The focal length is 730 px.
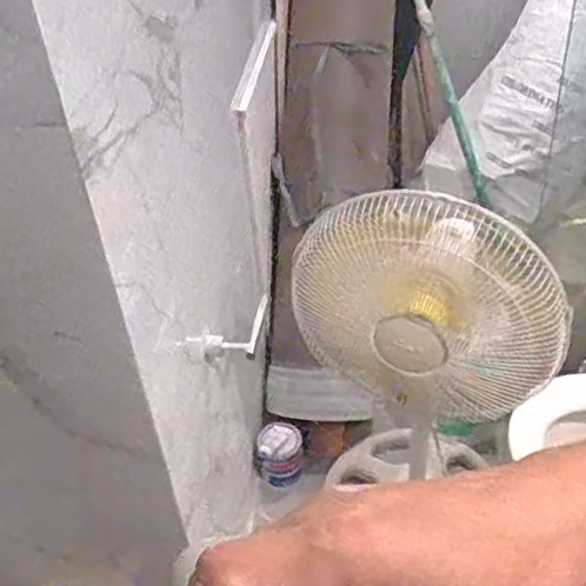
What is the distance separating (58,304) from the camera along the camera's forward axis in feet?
2.902

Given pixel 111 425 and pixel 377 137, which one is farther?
pixel 377 137

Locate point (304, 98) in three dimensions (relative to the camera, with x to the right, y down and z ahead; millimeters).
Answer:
(27, -475, 1764)

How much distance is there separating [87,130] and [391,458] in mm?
1248

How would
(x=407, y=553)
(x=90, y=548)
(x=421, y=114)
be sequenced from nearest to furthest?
(x=407, y=553) → (x=90, y=548) → (x=421, y=114)

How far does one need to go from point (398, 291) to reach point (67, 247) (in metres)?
0.575

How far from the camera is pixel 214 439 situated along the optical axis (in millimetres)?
1422

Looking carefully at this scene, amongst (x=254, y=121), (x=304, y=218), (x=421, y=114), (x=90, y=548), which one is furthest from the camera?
(x=421, y=114)

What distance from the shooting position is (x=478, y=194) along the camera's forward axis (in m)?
1.904

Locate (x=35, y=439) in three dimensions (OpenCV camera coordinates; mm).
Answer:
(-392, 223, 1149)

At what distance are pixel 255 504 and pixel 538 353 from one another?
895 millimetres

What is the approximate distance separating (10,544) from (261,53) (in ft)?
3.733

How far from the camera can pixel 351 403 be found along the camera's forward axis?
5.864 feet

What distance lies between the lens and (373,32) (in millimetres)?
1933

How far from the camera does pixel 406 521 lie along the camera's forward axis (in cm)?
24.4

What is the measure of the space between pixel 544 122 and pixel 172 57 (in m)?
1.175

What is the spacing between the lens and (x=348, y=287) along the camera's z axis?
4.037 feet

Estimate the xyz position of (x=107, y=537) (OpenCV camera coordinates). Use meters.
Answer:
(-0.319, 0.421, 1.299)

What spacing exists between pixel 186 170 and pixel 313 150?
0.712 m

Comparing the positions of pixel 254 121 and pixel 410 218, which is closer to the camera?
pixel 410 218

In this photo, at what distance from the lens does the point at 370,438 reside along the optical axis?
1.806 m

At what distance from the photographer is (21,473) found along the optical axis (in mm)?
1201

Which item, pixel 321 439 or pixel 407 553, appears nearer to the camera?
pixel 407 553
